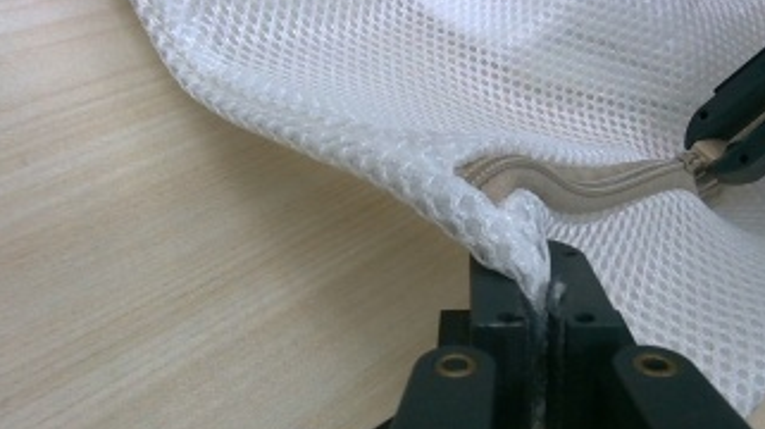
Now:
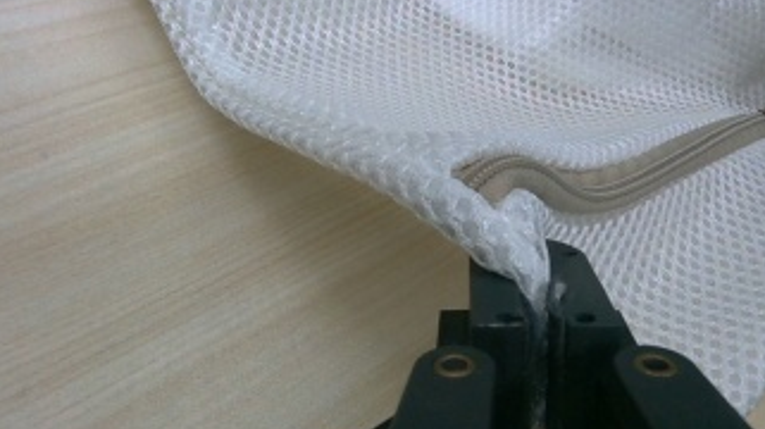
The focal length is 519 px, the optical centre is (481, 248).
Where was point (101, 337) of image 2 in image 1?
[84, 345]
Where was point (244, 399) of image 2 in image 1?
[230, 405]
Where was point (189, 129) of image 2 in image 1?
[172, 134]
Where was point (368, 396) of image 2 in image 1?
[355, 400]
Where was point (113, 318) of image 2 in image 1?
[96, 325]
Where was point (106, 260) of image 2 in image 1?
[88, 268]
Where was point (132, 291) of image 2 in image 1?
[115, 298]
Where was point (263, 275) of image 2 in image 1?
[248, 279]
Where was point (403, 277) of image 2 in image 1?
[391, 279]
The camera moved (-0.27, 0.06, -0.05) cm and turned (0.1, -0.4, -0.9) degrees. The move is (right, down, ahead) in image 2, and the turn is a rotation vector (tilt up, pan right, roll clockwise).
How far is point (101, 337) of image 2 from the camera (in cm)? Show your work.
In image 1: (84, 345)
Lens distortion: small
Without the rotation = (84, 345) rotated by (-0.1, 0.4, 0.9) degrees = (88, 339)
Disparity in x = 88 - 101 = -13 px
Pixels from centre = 88 - 481 = -393 px
Depth = (focal length * move right - pixels from centre * move ahead) / disparity = (519 * (-0.27) - (-393) * (-0.05)) / (-13) = (-140.13 - 19.65) / (-13) = -159.78 / (-13) = 12.3 cm
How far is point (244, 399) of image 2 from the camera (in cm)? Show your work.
In image 1: (230, 405)
Lens distortion: small
Without the rotation = (230, 405) rotated by (-0.1, 0.4, 0.9) degrees = (232, 402)
Disparity in x = 232 - 244 = -12 px
Pixels from centre = 232 - 481 = -249 px
Depth = (focal length * move right - pixels from centre * move ahead) / disparity = (519 * (-0.27) - (-249) * (-0.05)) / (-12) = (-140.13 - 12.45) / (-12) = -152.58 / (-12) = 12.7 cm
